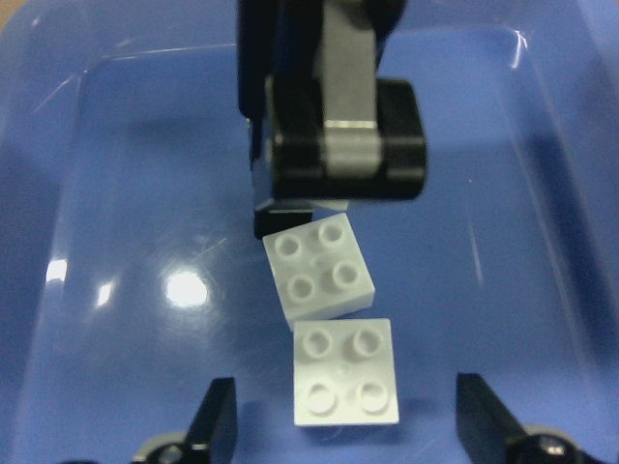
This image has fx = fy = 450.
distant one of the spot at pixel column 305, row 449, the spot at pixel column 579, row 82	The spot at pixel column 579, row 82.
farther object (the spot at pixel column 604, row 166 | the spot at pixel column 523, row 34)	The spot at pixel column 523, row 34.
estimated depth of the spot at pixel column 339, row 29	8 cm.
